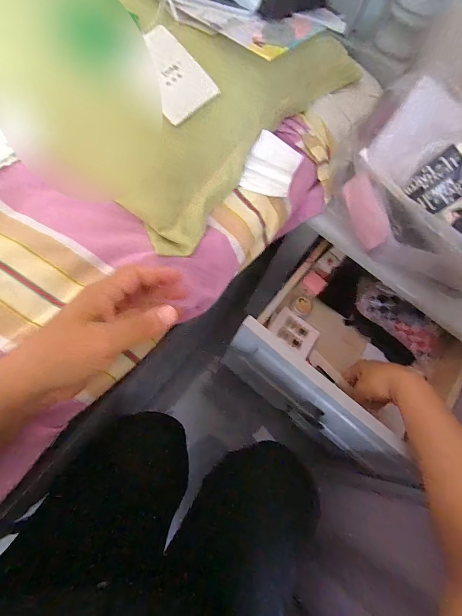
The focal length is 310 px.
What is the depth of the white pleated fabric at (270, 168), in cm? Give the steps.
Endpoints: (272, 132), (247, 191)
Real size ~ 8.4 cm
Size in pixels = sqrt((272 - 247)**2 + (191 - 132)**2) = 64 px
Distance = focal length * real size / size in pixels = 310 * 8.4 / 64 = 40.7 cm
